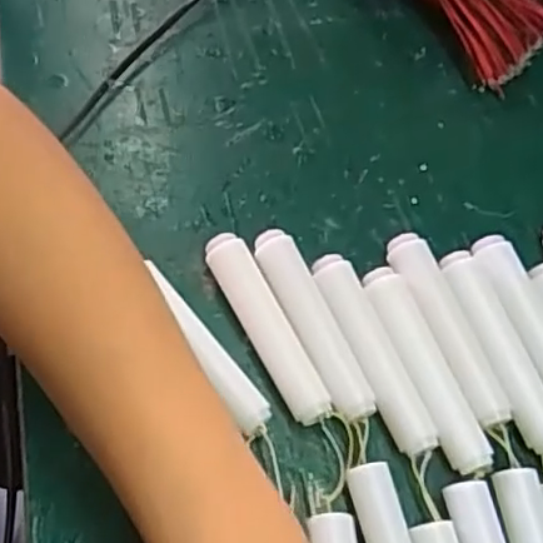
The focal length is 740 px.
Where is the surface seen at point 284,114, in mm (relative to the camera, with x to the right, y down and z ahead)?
(7, -88, 407)

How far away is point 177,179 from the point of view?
37.9 cm

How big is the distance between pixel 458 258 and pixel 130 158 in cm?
17.0

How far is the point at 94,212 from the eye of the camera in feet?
0.89

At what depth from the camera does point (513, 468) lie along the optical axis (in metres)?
0.31

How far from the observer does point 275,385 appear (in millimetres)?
328

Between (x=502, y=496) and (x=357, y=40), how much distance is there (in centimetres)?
26.3

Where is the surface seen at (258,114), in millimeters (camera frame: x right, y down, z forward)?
(-8, -88, 407)

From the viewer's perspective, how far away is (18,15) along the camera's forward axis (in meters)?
0.44

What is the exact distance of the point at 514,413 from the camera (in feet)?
1.08

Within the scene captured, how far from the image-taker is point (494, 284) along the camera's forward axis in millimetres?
353

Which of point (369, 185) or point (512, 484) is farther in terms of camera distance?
point (369, 185)

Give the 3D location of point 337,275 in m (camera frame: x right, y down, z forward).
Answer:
(0.029, 0.001, 0.345)

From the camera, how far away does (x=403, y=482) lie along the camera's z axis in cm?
32.1

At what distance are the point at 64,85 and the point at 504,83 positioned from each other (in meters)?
0.25

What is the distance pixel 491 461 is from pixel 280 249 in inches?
4.73

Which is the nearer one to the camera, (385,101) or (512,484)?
(512,484)

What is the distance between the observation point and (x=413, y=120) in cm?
41.8

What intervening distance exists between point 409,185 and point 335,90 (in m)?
0.07

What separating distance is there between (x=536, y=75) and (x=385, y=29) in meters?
0.09
